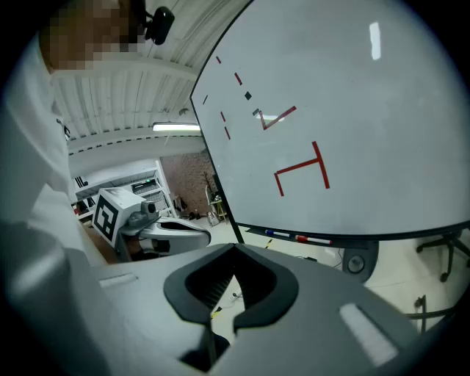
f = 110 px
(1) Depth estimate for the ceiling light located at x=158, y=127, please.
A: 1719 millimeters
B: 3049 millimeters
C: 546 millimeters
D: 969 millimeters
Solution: A: 1719 millimeters
